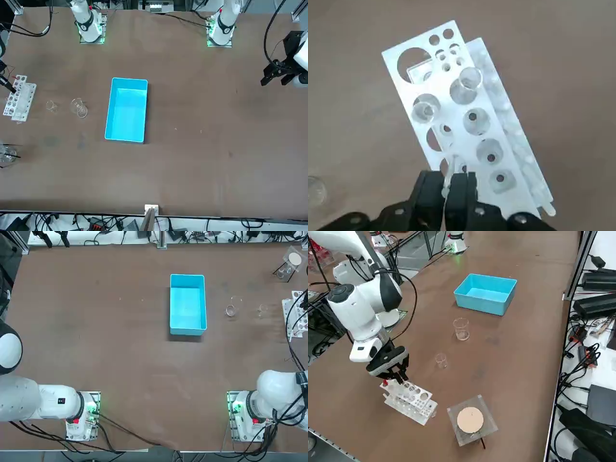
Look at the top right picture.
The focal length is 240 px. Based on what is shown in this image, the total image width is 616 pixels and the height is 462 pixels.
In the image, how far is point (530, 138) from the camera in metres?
0.302

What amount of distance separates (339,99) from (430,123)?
0.165 metres

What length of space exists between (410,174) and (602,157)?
0.241m

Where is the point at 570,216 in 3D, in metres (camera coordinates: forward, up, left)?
(0.305, -0.127, -0.136)

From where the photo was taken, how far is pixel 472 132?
0.677 feet

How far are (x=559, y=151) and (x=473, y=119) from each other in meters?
0.154

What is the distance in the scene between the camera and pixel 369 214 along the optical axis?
0.310m

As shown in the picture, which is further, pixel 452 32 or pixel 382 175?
pixel 382 175

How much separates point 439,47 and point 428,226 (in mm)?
142

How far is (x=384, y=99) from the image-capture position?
305mm

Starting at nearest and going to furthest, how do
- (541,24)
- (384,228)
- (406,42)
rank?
1. (384,228)
2. (406,42)
3. (541,24)

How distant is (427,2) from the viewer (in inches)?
11.77

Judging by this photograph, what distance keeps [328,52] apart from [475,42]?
0.187 metres

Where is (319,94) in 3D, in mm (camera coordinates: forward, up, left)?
(306, 27, 181)

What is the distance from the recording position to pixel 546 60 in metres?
0.298

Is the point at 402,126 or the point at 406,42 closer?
the point at 406,42

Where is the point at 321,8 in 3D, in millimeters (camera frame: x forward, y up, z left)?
(302, 136, 179)

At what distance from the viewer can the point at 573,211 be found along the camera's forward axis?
305 mm

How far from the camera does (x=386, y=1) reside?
30.0cm

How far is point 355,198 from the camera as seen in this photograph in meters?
0.310

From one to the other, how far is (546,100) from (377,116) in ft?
0.700

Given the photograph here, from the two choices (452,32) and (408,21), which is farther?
(408,21)

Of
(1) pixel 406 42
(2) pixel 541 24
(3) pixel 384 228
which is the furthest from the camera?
(2) pixel 541 24
